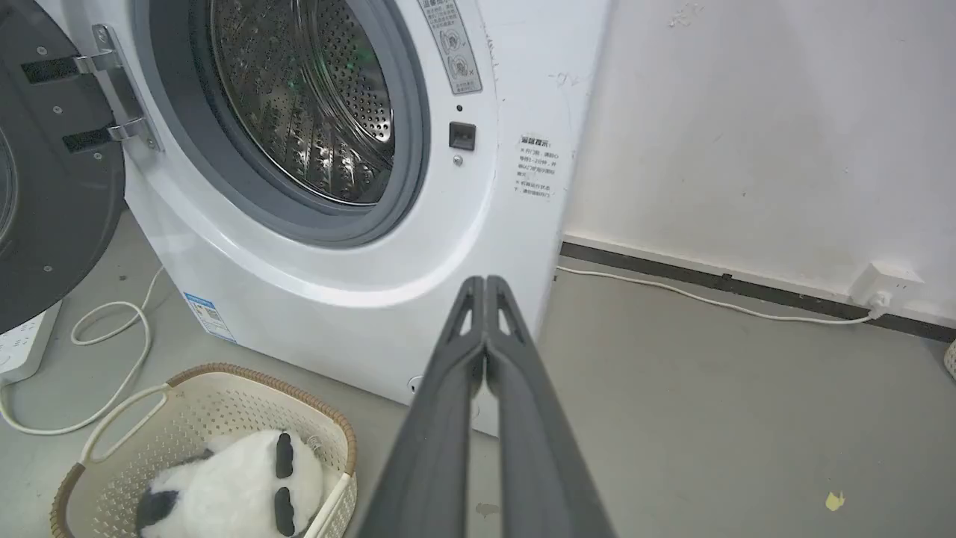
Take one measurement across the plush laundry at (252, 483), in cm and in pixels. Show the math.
Actual size ≈ 21.4 cm
Edges: (149, 483), (326, 483)
Size in the image = 326 - 149 = 177 px
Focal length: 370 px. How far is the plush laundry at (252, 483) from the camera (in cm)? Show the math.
Depth = focal length * actual size / size in the image = 370 * 21.4 / 177 = 44.7 cm
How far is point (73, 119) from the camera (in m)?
0.367
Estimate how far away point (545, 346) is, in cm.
73.6
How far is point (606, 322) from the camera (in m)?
0.790
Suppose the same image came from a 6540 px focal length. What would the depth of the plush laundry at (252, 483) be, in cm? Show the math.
Depth = focal length * actual size / size in the image = 6540 * 21.4 / 177 = 790.7 cm
